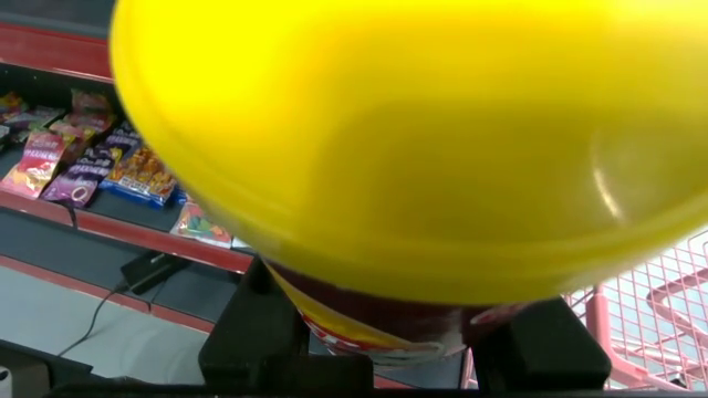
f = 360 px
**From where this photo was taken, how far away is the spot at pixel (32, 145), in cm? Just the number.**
83.3

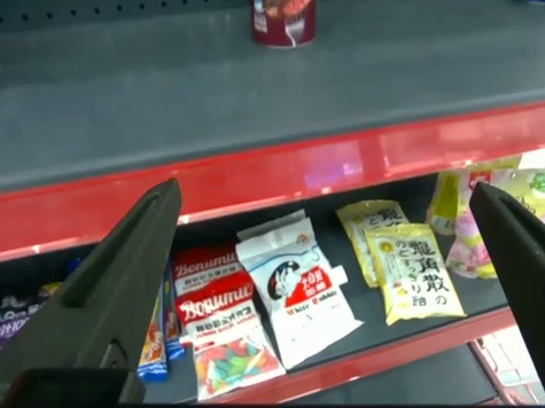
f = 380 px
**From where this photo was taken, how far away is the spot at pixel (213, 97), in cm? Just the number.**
30.3

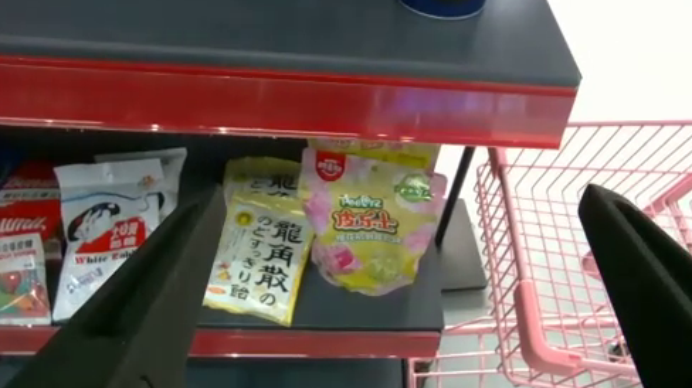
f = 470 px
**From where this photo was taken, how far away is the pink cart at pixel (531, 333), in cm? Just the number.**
40.5

